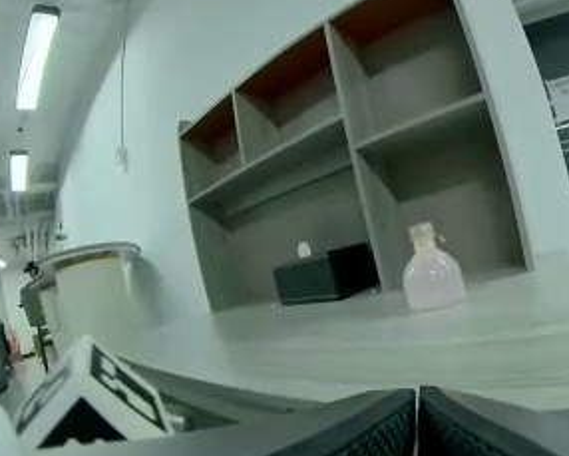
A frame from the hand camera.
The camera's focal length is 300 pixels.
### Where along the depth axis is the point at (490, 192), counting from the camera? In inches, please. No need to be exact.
18 inches.

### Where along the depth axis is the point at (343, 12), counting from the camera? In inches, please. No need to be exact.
21 inches.

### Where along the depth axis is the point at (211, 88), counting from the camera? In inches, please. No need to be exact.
43 inches.

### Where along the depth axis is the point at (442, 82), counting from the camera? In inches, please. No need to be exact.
20 inches.

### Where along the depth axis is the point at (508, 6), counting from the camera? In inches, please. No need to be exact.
16 inches.

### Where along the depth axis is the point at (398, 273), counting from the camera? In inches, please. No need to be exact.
21 inches.

